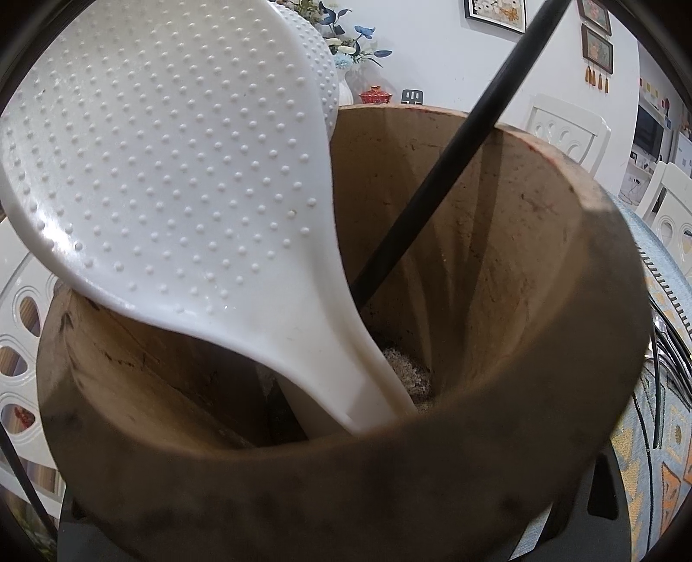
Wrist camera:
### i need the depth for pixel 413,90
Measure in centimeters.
around 66.9 cm

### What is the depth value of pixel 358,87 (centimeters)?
around 71.9 cm

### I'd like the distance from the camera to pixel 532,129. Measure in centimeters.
around 61.1 cm

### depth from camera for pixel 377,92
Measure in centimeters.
around 67.2 cm

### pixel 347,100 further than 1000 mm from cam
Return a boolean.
false

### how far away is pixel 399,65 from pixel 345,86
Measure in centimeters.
around 23.2 cm

